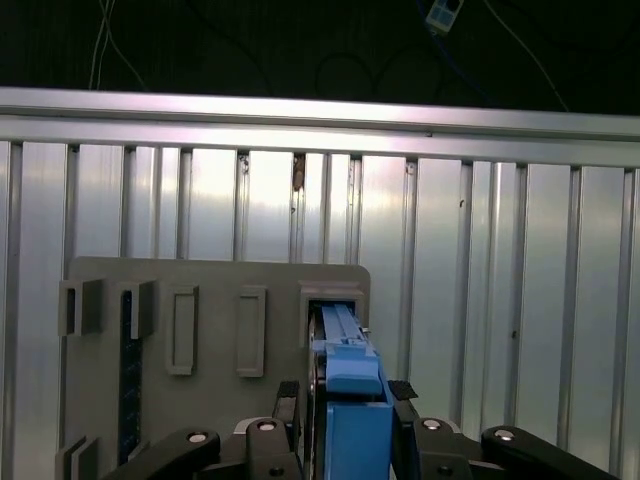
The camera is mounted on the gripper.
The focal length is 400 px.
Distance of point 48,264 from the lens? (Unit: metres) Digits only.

0.279

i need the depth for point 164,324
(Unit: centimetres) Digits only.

26.9

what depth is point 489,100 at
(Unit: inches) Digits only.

44.3

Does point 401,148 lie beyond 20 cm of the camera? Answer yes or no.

yes

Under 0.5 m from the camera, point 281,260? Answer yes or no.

yes

